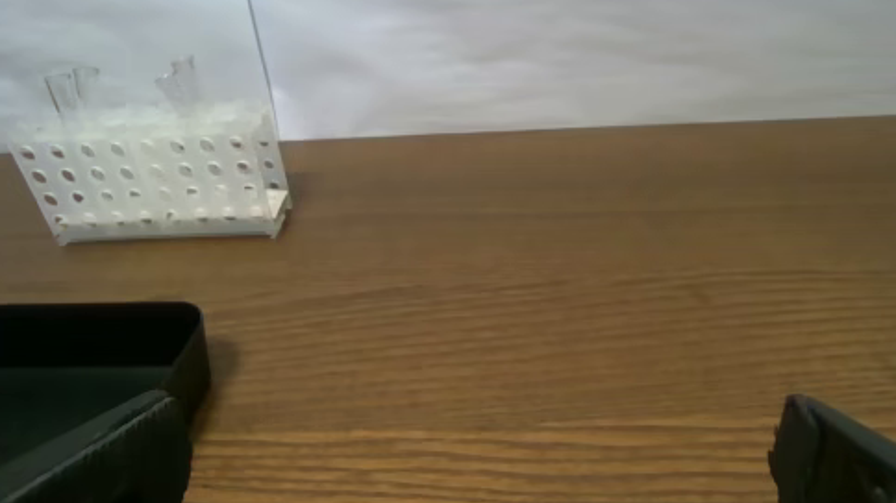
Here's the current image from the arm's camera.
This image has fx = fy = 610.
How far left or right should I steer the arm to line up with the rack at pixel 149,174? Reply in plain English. The lateral move that lines the hand up with the rack at pixel 149,174 is 25.1 cm to the left.
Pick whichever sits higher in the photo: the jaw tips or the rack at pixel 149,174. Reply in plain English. The rack at pixel 149,174 is higher in the photo.
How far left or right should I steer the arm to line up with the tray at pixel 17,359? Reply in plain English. The lateral move that lines the hand up with the tray at pixel 17,359 is 27.9 cm to the left.
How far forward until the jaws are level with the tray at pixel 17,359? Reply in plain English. The fingertips would draw even with the tray at pixel 17,359 after a forward move of 20.5 cm.
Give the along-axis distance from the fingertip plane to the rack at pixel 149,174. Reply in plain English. In the gripper's forward direction, the gap from the tips to the rack at pixel 149,174 measures 34.1 cm.
